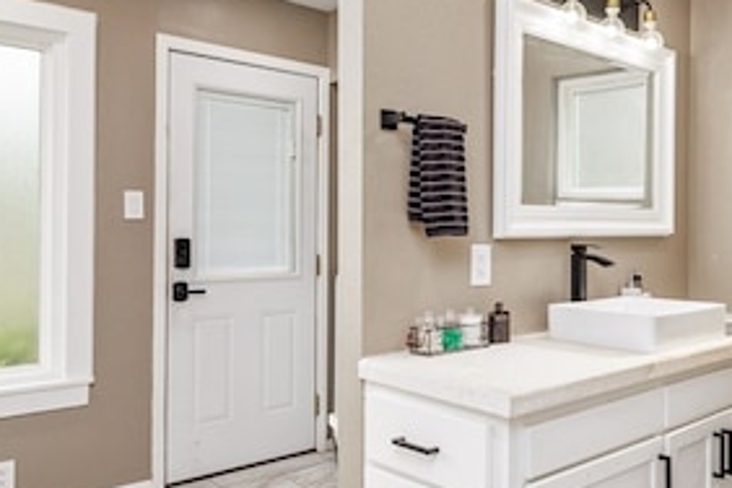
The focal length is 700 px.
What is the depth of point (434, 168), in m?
2.021
